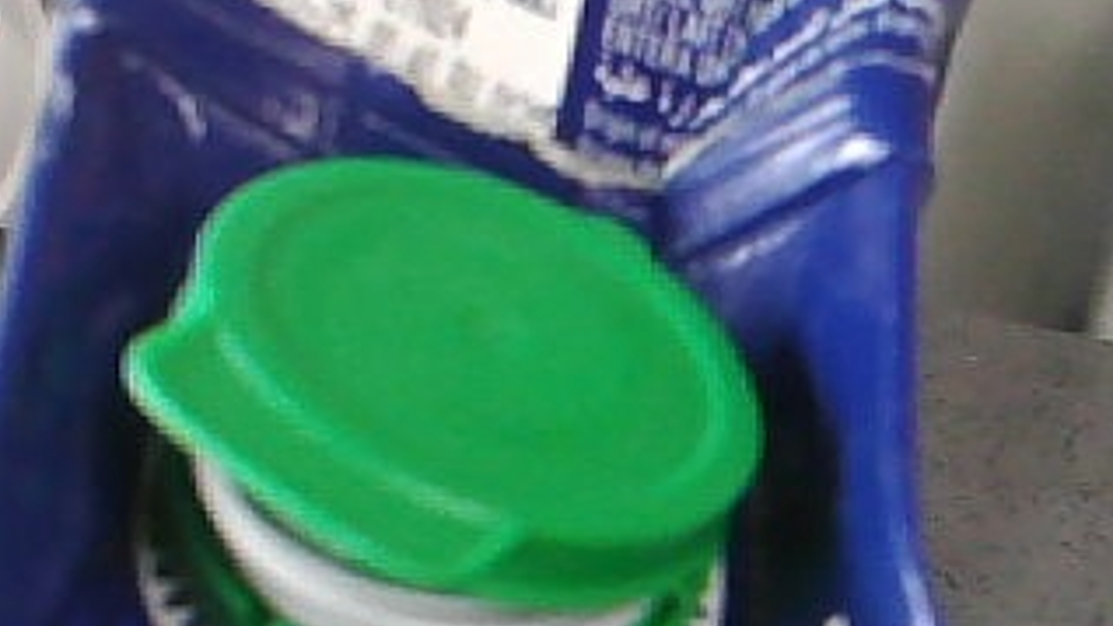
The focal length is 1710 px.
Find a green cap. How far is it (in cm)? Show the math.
Location: (449, 372)
Opposite edges: (189, 284), (739, 490)
Size in the image = sqrt((739 - 189)^2 + (490 - 284)^2) = 587 px
True size ≈ 2.7 cm
Depth = focal length * true size / size in the image = 1710 * 2.7 / 587 = 7.9 cm
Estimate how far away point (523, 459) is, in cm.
7.7
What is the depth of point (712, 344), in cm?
8.7
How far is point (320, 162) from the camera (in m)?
0.087
